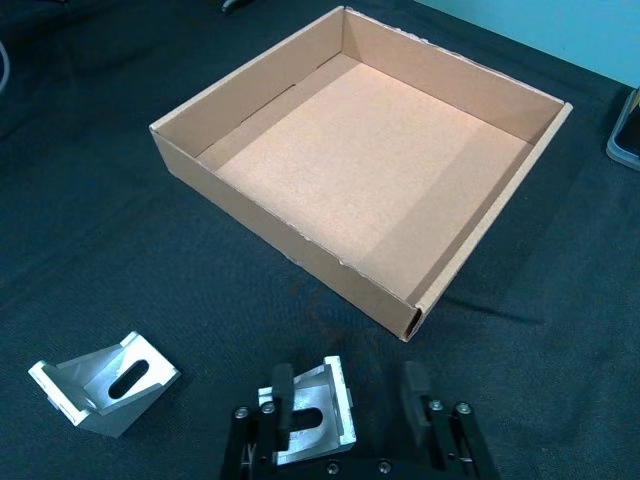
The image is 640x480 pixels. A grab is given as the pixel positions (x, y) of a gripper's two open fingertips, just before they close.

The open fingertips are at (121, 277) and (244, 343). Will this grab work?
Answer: No

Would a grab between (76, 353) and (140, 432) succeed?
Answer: Yes

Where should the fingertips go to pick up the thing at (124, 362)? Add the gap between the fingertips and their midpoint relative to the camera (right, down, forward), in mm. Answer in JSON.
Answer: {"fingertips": [[86, 340], [158, 419]], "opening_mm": 58, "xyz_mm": [-96, 66, 189]}

